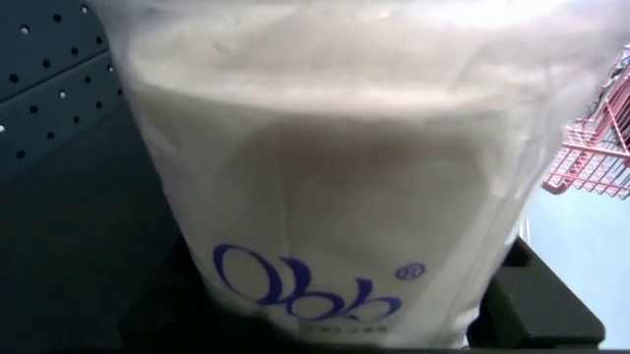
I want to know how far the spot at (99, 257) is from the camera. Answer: 0.214 m
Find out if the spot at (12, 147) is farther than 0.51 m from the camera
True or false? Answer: false
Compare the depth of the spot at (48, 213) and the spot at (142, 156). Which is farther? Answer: the spot at (142, 156)
